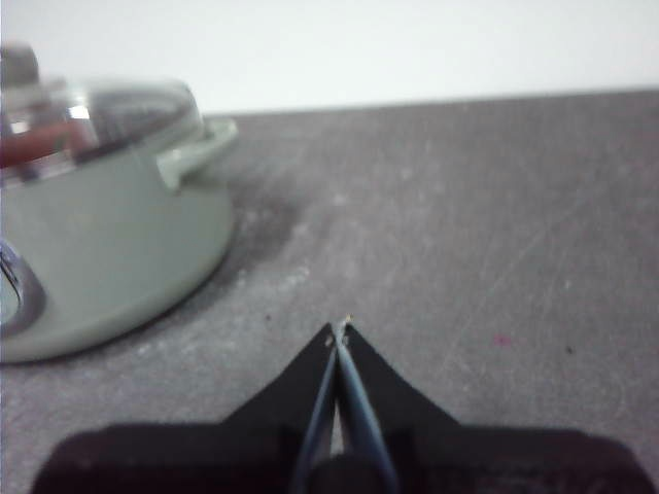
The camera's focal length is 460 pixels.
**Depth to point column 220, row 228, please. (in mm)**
365 millimeters.

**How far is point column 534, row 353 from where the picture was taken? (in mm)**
276 millimeters.

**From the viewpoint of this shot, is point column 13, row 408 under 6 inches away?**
Nope.

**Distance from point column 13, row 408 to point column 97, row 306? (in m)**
0.084 meters.

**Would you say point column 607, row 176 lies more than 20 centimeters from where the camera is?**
Yep.

